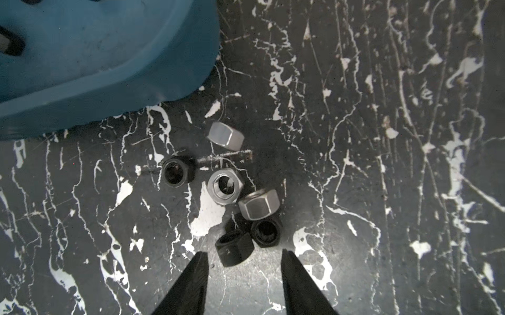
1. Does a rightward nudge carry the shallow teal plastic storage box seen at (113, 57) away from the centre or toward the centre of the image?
toward the centre
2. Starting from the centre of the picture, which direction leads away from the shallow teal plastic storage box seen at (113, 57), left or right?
right
